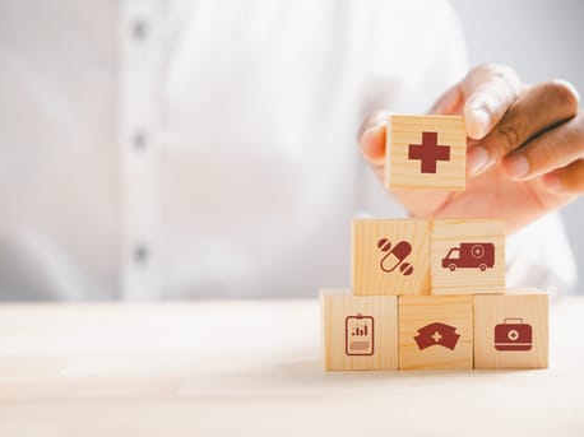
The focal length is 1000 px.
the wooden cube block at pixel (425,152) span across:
1.2 inches
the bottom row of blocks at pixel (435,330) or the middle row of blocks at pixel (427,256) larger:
the bottom row of blocks
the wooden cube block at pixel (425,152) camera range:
15.3 inches
